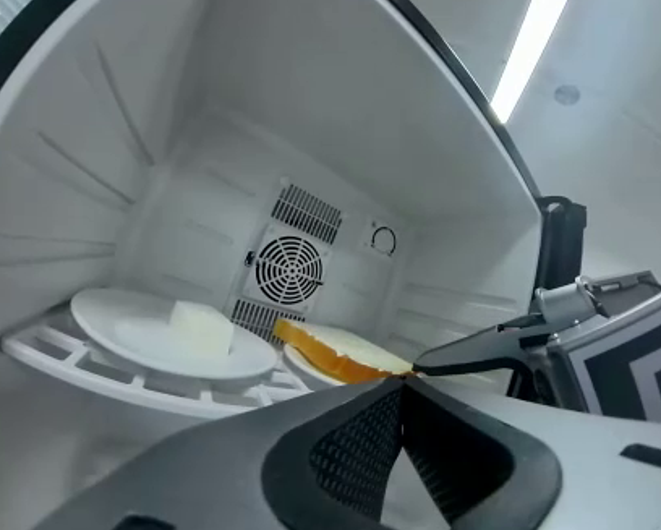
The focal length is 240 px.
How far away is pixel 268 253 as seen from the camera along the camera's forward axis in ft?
0.96

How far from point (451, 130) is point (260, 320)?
0.28 meters

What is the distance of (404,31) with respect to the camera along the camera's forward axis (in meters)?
0.11

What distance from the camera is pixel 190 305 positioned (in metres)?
0.20

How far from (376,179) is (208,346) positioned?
24.7cm

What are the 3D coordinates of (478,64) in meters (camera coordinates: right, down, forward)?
(1.197, -1.830, 1.530)

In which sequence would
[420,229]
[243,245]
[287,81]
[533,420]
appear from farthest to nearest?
[420,229]
[243,245]
[287,81]
[533,420]

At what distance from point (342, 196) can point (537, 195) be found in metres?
0.25

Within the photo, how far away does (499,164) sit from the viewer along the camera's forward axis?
0.579ft

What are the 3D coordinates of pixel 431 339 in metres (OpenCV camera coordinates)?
(0.129, 0.101, 0.297)

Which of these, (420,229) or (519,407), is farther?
(420,229)

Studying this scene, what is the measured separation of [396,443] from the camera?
0.302 ft

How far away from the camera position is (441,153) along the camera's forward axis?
19.9 cm

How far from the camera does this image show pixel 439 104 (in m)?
0.15

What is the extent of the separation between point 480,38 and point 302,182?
7.793 feet

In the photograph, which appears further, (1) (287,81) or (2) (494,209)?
(2) (494,209)

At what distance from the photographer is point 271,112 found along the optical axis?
0.764 feet

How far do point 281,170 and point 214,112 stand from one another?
3.92 inches

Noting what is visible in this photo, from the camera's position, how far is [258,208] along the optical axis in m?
0.29

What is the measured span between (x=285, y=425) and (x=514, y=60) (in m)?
2.13

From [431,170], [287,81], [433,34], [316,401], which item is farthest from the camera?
[431,170]

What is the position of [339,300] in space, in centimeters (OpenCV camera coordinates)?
(1.1, 5.0, 34.4)

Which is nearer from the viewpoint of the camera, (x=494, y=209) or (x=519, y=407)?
(x=519, y=407)
